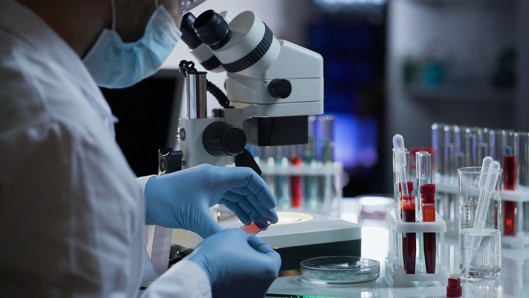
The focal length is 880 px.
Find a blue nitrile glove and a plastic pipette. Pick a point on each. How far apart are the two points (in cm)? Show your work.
Blue nitrile glove: pixel (206, 193), depth ≈ 107.6 cm
Plastic pipette: pixel (482, 207), depth ≈ 109.6 cm
Difference across the image ≈ 34.3 cm
Depth difference = 109.6 - 107.6 = 2.0 cm
Straight-line distance = sqrt(difference across the image^2 + depth difference^2) = sqrt(34.3^2 + 2.0^2) = 34.4 cm
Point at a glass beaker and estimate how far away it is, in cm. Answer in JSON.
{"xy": [470, 234], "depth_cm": 109.8}
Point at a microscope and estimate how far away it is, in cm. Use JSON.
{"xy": [255, 120], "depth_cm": 120.8}
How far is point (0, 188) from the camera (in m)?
0.851
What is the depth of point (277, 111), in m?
1.192
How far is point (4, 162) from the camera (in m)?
0.844
